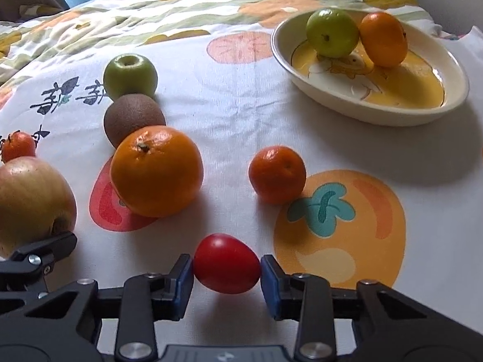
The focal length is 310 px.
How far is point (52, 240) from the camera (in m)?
0.158
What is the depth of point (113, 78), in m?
0.253
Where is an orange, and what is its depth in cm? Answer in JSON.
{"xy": [157, 172], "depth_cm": 17.7}
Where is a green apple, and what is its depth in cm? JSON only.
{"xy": [333, 33], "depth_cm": 25.4}
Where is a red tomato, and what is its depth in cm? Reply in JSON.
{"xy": [226, 265], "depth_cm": 13.2}
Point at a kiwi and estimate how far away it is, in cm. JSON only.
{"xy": [130, 113], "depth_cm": 23.0}
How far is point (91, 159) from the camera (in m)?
0.254
